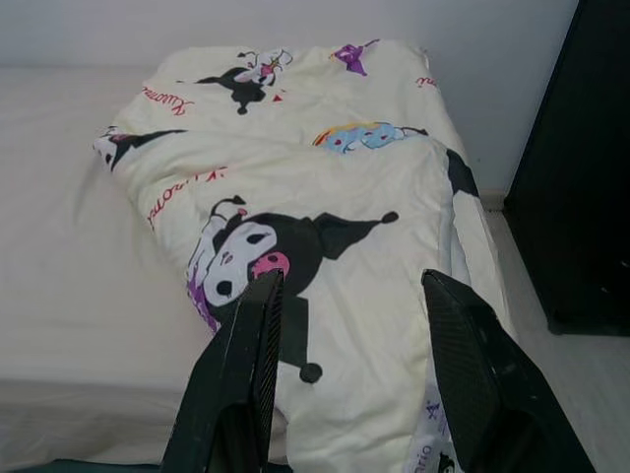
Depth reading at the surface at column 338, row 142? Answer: About 26.9 inches from the camera.
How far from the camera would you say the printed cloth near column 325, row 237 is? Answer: Depth: 16.6 inches.
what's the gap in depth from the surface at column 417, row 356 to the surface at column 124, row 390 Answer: My estimate is 4.8 inches.
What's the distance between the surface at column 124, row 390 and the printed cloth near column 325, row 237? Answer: Just about 11.1 inches.
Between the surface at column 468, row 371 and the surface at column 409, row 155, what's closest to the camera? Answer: That would be the surface at column 468, row 371.
